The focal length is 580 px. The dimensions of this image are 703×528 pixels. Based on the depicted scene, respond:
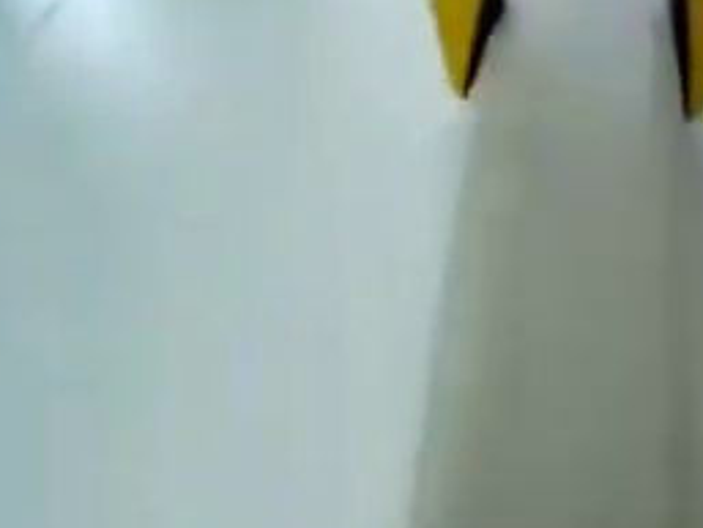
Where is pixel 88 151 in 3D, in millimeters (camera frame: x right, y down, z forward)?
(-130, -55, 252)

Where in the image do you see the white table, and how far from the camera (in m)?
[116,315], 0.191 m

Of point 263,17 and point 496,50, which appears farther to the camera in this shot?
point 263,17

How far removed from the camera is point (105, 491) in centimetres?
15.9

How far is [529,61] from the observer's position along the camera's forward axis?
170 millimetres

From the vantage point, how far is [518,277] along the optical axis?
0.420 feet

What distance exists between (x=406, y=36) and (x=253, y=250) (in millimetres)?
102

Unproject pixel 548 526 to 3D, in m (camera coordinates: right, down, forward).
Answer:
(0.036, 0.051, 0.097)

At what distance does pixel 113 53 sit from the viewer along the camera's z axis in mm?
300

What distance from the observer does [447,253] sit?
0.512ft

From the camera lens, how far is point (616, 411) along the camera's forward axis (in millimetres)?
105

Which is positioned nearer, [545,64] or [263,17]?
[545,64]

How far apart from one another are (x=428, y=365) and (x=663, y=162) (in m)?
0.087

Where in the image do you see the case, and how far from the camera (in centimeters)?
(553,367), 11.3 centimeters

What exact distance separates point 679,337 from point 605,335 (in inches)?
0.93

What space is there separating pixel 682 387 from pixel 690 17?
0.338ft

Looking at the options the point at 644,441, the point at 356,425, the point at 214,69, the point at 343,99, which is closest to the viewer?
the point at 644,441

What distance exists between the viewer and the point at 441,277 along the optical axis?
6.03 inches

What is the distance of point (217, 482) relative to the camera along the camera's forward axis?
0.147m
